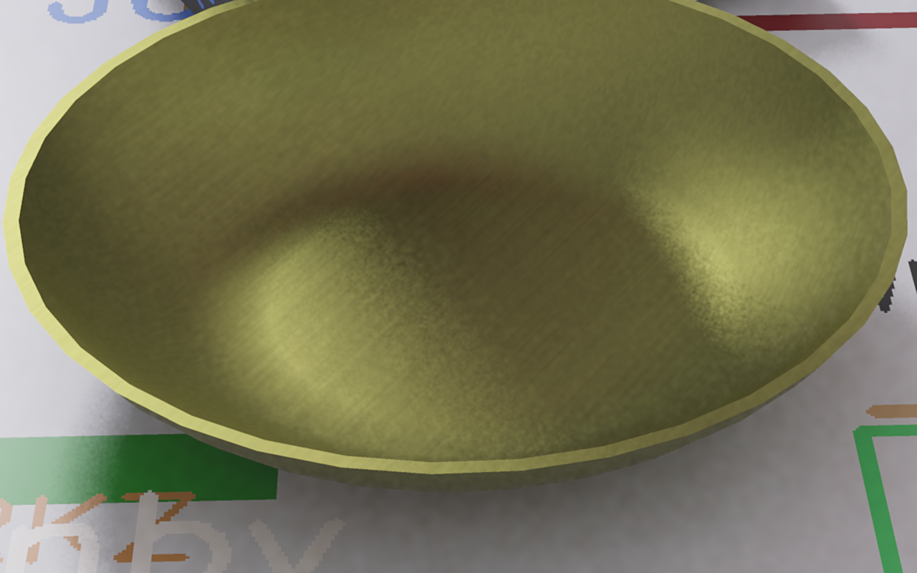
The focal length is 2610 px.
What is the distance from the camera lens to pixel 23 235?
1.609ft

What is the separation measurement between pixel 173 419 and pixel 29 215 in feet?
0.240

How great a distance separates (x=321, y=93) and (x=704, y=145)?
0.083 m

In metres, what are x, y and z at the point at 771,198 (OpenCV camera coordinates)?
(0.063, -0.018, 0.527)

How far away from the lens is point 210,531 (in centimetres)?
46.9

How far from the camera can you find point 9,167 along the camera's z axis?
0.567 m

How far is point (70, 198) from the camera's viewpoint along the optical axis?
1.686 ft

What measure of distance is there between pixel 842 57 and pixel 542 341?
0.133 meters

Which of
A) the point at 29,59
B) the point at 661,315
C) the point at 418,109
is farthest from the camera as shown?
the point at 29,59

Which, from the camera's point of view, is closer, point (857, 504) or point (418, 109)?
point (857, 504)

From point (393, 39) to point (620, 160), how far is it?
5.7cm

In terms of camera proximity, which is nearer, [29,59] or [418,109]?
[418,109]

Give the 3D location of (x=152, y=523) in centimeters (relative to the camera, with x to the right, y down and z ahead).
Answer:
(-5.5, 4.3, 47.2)

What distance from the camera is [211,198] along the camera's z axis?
1.767 ft

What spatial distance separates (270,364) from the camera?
1.648ft

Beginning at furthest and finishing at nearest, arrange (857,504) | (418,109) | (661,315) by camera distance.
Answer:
(418,109), (661,315), (857,504)

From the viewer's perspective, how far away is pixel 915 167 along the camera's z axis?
0.562 meters

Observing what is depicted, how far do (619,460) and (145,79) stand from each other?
0.511 ft

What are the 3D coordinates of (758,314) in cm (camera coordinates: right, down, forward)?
(5.8, 0.5, 50.3)

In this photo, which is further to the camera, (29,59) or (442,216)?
(29,59)

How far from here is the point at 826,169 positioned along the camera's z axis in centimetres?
52.0

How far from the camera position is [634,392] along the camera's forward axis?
19.45 inches

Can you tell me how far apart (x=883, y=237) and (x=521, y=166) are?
96mm
